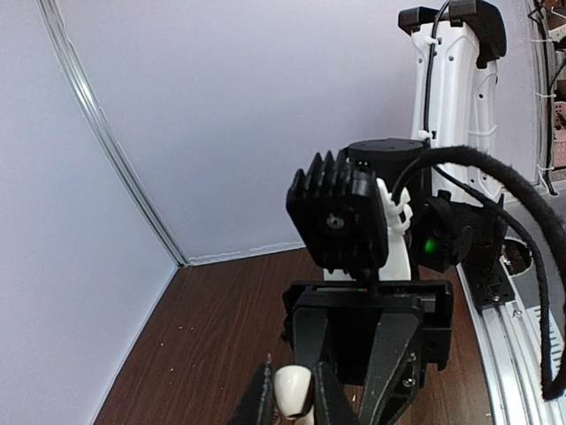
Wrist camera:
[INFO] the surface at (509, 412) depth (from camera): 0.244 metres.
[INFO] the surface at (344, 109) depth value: 0.560 metres.
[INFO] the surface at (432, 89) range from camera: 0.242 metres.
